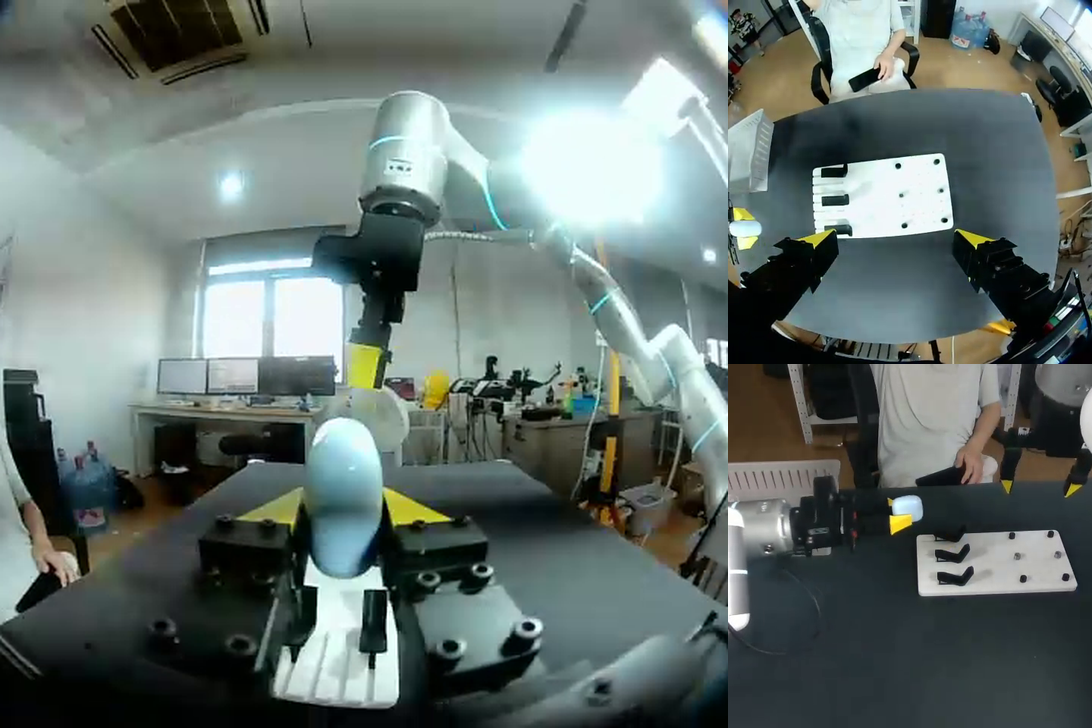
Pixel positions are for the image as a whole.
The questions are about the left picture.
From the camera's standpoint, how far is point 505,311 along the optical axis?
2.783m

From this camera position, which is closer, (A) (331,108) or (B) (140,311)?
(A) (331,108)

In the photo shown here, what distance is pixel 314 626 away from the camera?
197 millimetres

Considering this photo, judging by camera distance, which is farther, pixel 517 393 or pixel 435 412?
pixel 435 412

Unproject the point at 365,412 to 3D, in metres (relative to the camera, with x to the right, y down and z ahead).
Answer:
(0.004, 0.227, 1.509)

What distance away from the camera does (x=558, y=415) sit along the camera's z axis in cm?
153.4

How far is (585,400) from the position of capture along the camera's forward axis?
166.8 cm

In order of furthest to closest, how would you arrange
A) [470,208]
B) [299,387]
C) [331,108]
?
[299,387]
[331,108]
[470,208]

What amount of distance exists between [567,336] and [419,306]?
60.86 inches

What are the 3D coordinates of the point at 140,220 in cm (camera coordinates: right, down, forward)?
(-209.5, -139.3, 226.0)

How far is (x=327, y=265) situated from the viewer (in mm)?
315

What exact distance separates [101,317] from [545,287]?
13.150 ft

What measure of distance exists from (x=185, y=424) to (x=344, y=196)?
2574mm

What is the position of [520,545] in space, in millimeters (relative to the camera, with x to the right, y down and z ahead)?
(215, 239, 339)

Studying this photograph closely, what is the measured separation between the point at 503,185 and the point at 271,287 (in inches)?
118.73

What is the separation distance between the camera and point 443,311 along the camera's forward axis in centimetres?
289.9

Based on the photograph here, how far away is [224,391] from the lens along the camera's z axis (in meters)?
2.562

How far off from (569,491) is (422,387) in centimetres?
166.0

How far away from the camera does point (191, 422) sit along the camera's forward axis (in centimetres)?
276.1

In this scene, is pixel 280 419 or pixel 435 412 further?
pixel 435 412

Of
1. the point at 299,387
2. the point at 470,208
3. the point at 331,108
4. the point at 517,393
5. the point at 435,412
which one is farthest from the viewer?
the point at 299,387

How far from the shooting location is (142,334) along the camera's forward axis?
96.94 inches

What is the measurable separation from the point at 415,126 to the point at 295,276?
116.43 inches
